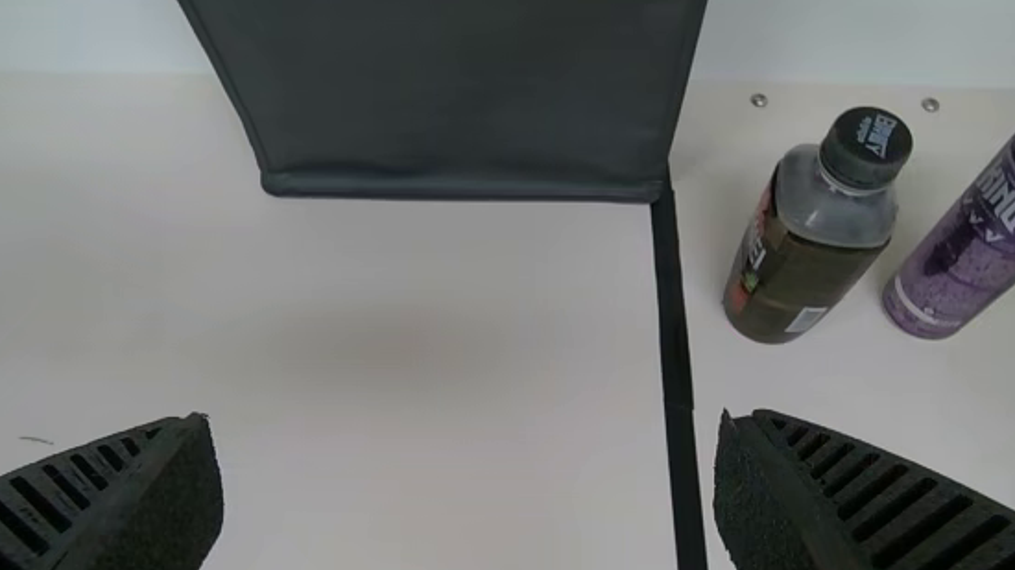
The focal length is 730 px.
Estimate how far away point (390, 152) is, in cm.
51.2
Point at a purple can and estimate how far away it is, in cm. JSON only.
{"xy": [1003, 227], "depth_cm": 39.5}
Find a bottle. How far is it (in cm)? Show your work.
Pixel: (814, 231)
Edge pixels: (763, 198), (881, 254)
Size in pixels = √((881 - 763)² + (254 - 198)²) = 131 px
Physical size ≈ 7.1 cm
Depth = focal length × physical size / size in pixels = 730 × 7.1 / 131 = 39.6 cm
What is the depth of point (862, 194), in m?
0.371
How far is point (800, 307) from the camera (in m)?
0.443
